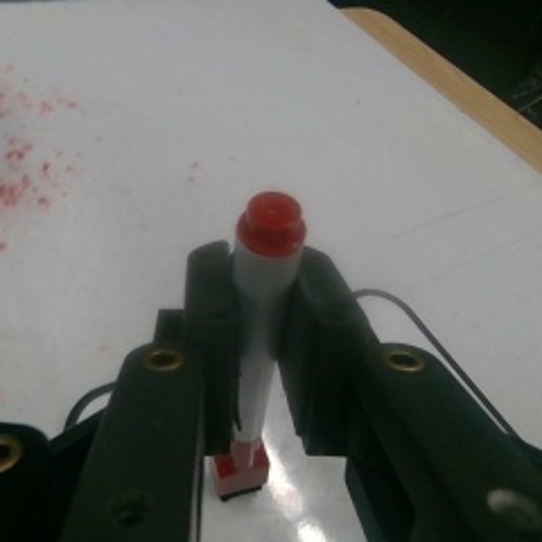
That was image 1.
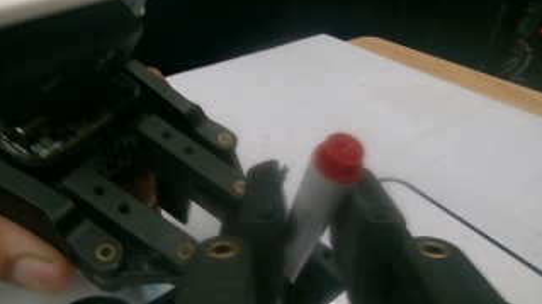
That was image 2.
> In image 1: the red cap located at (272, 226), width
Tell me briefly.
About 0.011 metres, judging by the image.
